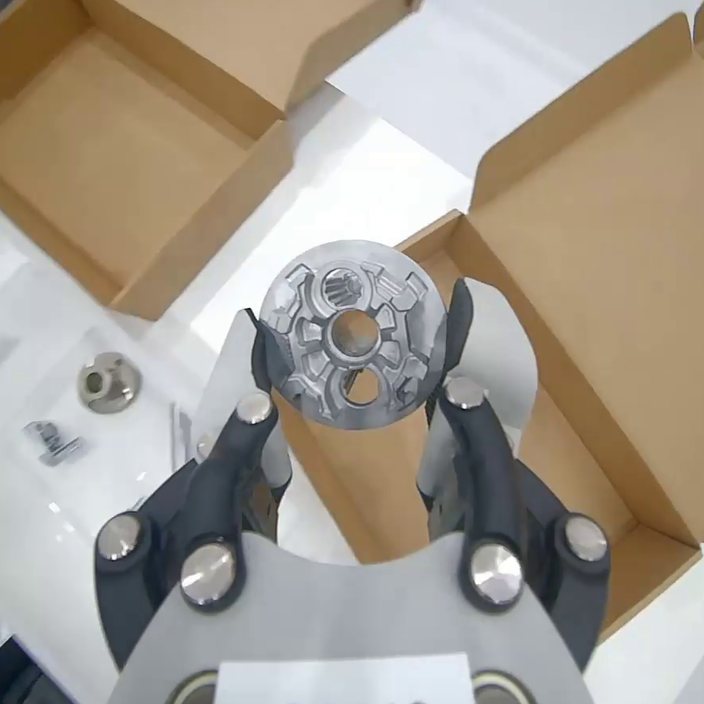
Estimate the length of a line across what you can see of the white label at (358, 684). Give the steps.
True size ≈ 3.2 cm
Opposite edges: (216, 684), (471, 684)
Size in pixels = 471 − 216 = 255 px
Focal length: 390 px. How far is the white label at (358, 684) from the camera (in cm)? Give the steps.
Distance = focal length × true size / size in pixels = 390 × 3.2 / 255 = 4.9 cm
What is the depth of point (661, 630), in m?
0.326
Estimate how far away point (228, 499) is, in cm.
6.8
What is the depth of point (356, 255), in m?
0.118
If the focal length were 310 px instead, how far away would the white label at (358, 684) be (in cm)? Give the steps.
Distance = focal length × true size / size in pixels = 310 × 3.2 / 255 = 3.9 cm
